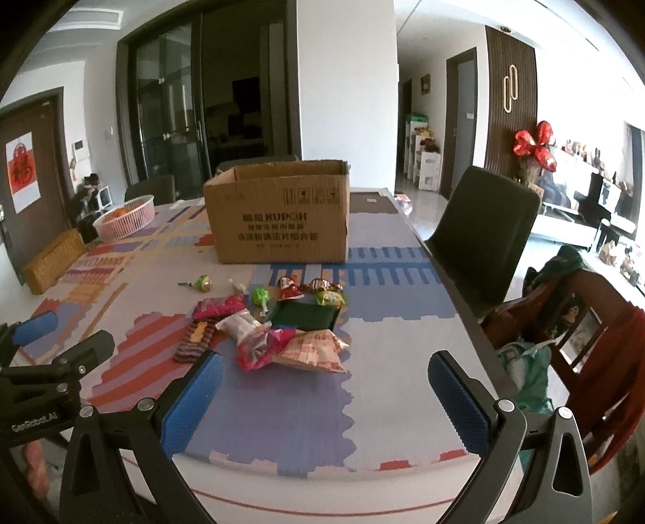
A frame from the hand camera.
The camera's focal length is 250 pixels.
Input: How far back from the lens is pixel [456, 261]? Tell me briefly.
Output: The z-distance from the camera to pixel [456, 261] is 779mm.
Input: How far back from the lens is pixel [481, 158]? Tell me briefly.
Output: The z-distance from the camera to pixel [481, 158] is 1993mm.
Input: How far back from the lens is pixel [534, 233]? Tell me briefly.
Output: The z-distance from the camera to pixel [534, 233] is 2114mm.
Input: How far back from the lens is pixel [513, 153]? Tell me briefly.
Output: The z-distance from the camera to pixel [513, 153] is 1804mm.
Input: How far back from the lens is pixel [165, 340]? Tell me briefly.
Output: The z-distance from the camera to pixel [165, 340] is 281mm.
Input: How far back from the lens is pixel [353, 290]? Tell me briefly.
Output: The z-distance from the camera to pixel [353, 290] is 361mm.
